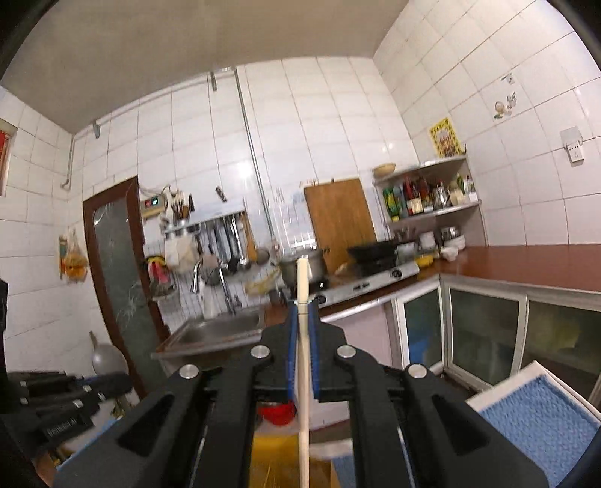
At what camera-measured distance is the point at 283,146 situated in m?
1.549

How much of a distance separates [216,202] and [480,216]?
1812 millimetres

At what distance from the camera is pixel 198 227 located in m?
1.392

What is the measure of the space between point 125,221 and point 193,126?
2.915ft

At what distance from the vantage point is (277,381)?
6.5cm

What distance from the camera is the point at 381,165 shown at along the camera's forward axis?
152.1cm

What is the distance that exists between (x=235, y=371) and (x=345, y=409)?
1.338 m

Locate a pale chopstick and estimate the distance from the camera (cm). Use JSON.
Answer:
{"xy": [303, 360], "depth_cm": 10.9}

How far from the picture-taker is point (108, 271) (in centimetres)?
135.9

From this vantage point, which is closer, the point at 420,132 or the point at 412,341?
the point at 412,341

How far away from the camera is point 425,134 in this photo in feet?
5.009

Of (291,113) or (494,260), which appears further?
(291,113)

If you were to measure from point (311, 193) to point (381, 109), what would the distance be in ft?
3.511

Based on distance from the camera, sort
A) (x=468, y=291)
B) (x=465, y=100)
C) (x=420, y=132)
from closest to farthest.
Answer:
1. (x=468, y=291)
2. (x=465, y=100)
3. (x=420, y=132)

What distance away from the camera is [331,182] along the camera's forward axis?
5.179ft

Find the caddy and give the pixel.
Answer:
(277, 460)

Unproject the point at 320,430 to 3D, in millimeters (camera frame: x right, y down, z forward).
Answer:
(104, 996, 965)

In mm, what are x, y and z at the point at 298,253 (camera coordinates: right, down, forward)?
(-13, 36, 1180)

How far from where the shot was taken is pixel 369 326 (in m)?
1.074
